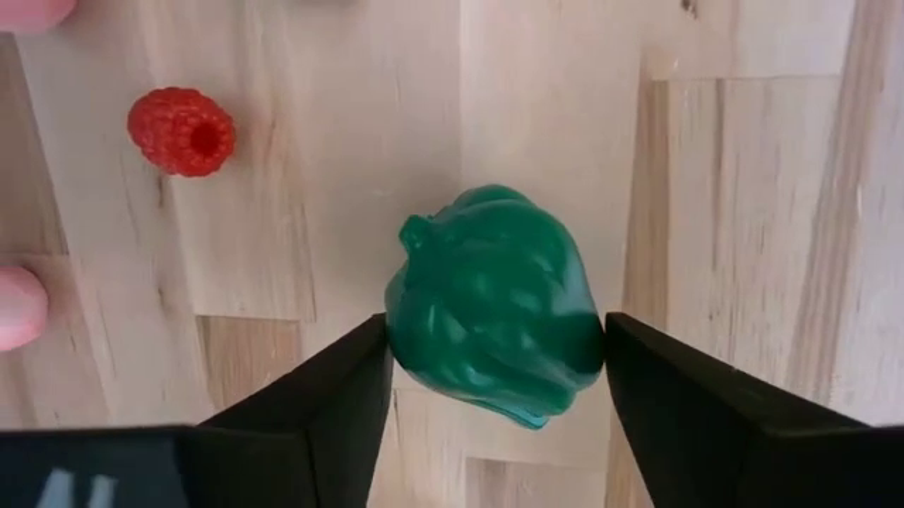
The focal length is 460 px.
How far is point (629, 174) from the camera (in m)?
0.117
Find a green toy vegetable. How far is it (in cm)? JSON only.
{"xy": [492, 305], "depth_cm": 8.8}
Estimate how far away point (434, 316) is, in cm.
8.9
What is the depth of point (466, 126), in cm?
12.0
